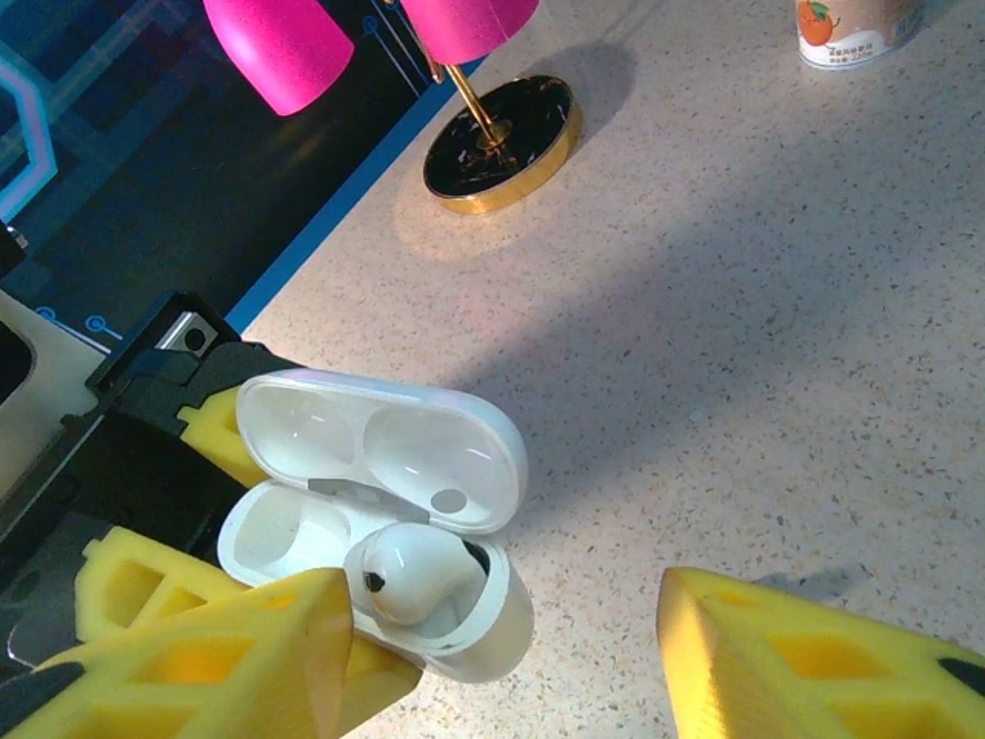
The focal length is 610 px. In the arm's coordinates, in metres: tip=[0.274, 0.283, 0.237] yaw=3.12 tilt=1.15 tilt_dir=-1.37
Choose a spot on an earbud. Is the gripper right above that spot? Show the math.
Earbud: pixel (411, 570)
Where the gripper would land: (503, 599)
Offset right in the image: about -0.008 m
Offset up in the image: about 0.003 m
Image right, in the arm's axes = (cos(yaw), sin(yaw)) = (cos(3.12), sin(3.12)) = (-1.000, 0.022)
Image up, in the arm's axes = (-sin(yaw), cos(yaw)) = (-0.022, -1.000)
Move = offset right * image right + offset up * image up = -0.008 * (-1.000, 0.022) + 0.003 * (-0.022, -1.000) = (0.008, -0.003) m
Target = tip + move = (0.274, 0.283) + (0.008, -0.003) = (0.282, 0.280) m
Distance to move = sqrt(0.008^2 + (-0.003)^2) = 0.009 m
Lined up (within 0.02 m)? 0.009 < 0.02, so yes
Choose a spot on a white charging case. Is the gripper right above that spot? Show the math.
White charging case: pixel (363, 454)
Where the gripper would land: (503, 599)
Offset right in the image: about -0.019 m
Offset up in the image: about 0.024 m
Image right, in the arm's axes = (cos(yaw), sin(yaw)) = (cos(3.12), sin(3.12)) = (-1.000, 0.022)
Image up, in the arm's axes = (-sin(yaw), cos(yaw)) = (-0.022, -1.000)
Move = offset right * image right + offset up * image up = -0.019 * (-1.000, 0.022) + 0.024 * (-0.022, -1.000) = (0.018, -0.024) m
Target = tip + move = (0.274, 0.283) + (0.018, -0.024) = (0.292, 0.259) m
Distance to move = sqrt(0.018^2 + (-0.024)^2) = 0.030 m
Lined up (within 0.02 m)? 0.030 >= 0.02, so no
